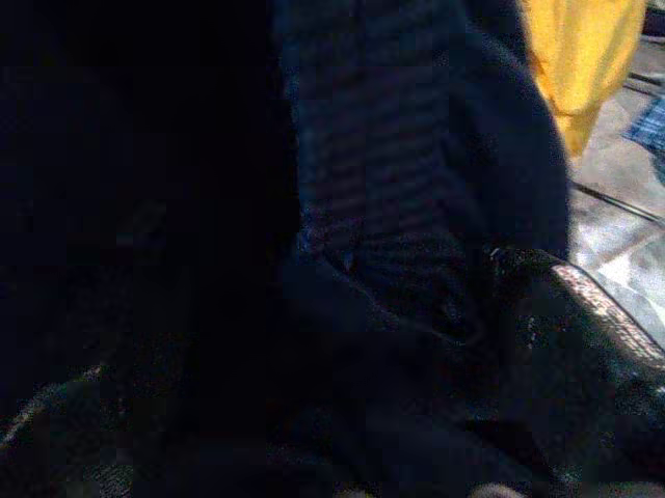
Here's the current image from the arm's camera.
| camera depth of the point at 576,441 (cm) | 6.4 |
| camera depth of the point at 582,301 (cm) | 6.5 |
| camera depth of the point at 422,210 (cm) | 8.6 |
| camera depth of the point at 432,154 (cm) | 8.0 |
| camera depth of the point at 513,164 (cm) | 8.7 |
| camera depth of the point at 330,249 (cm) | 8.7 |
